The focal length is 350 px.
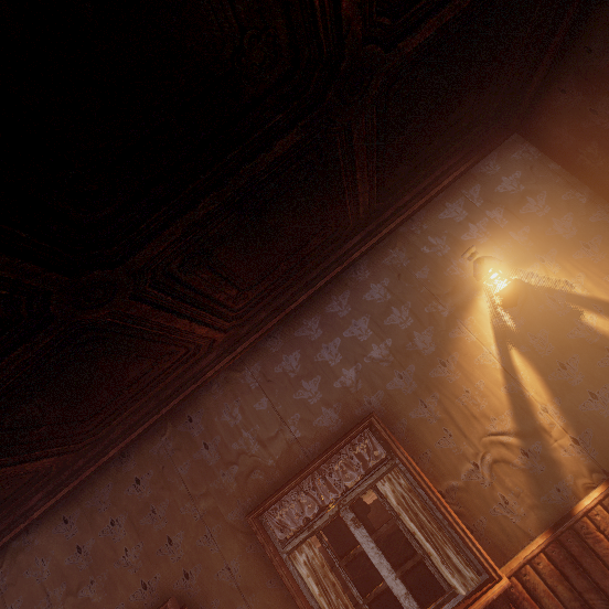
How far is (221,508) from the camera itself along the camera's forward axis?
3.55m

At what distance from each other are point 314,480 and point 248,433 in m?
0.80

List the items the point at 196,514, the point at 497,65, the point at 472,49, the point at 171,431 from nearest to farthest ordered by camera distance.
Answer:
the point at 472,49 → the point at 497,65 → the point at 196,514 → the point at 171,431

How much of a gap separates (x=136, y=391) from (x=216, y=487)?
1254 millimetres

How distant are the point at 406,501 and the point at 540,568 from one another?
1111 mm

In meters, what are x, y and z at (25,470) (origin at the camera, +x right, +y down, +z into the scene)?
(-2.48, 1.48, 3.23)

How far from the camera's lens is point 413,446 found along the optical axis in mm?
3330

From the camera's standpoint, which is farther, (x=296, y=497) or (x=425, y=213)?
(x=425, y=213)

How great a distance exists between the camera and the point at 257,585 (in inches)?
131

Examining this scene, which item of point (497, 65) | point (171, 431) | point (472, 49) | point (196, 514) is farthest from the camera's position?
point (171, 431)

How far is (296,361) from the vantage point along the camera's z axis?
3.72 meters

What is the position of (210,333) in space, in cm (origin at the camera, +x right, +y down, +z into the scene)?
(-90, 27, 341)

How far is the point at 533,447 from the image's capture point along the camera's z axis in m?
3.14

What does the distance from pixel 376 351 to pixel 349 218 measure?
1349 millimetres

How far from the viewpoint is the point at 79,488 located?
388cm

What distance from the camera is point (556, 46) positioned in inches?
109

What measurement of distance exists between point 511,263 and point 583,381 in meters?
1.24

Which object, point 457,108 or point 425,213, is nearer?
point 457,108

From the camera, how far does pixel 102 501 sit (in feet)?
12.5

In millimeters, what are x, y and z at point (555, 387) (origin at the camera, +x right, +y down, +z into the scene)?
(2285, 752, 3202)

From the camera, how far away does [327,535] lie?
5.64 meters

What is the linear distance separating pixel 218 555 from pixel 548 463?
10.3 ft

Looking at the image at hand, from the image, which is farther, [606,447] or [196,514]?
[196,514]
